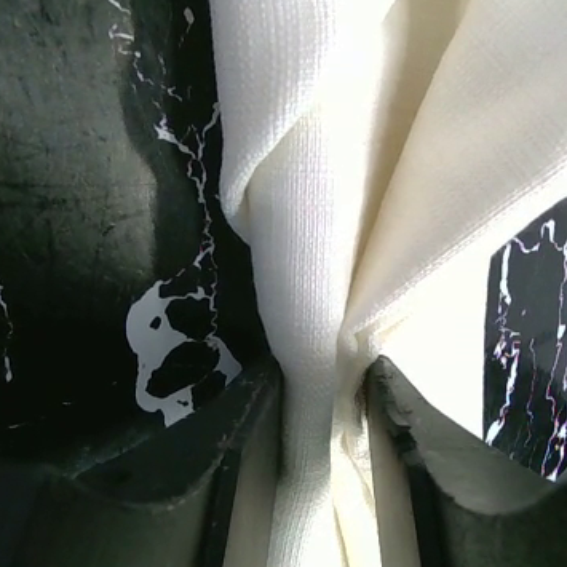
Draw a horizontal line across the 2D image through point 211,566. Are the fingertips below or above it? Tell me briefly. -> The fingertips appear above point 211,566 in the 2D image.
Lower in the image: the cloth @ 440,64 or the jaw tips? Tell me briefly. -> The jaw tips are lower in the image.
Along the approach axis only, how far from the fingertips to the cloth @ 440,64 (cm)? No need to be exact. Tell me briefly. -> Looking down the gripper's axis, the fingertips are behind the cloth @ 440,64 by 4 cm.
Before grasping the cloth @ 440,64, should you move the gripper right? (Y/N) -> Y
